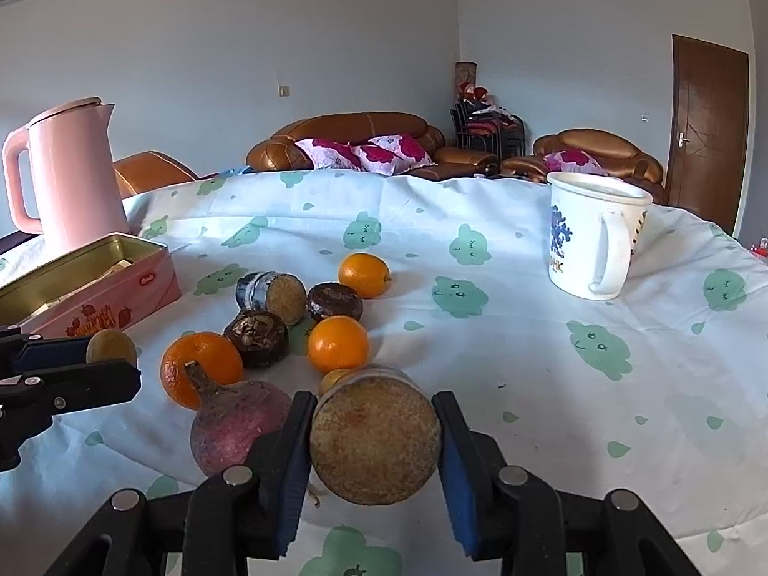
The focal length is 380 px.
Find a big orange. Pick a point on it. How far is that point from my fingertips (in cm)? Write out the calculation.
Where the fingertips would meet: pixel (374, 408), depth ≈ 12.9 cm
Big orange: pixel (337, 342), depth ≈ 21.0 cm
Forward = object depth − fingertip depth = 21.0 − 12.9 = 8.1 cm
Right of the fingertips ≈ -2.0 cm
Down from the fingertips ≈ -1.5 cm
Straight-line distance = √(forward² + right² + down²) = √(8.1² + (-2.0)² + (-1.5)²) = 8.5 cm
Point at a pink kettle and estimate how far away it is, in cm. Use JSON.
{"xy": [77, 193], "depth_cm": 38.5}
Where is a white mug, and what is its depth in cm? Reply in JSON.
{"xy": [597, 215], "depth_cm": 25.6}
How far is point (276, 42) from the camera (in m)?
2.457
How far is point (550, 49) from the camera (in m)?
3.172
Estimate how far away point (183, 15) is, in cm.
187.3
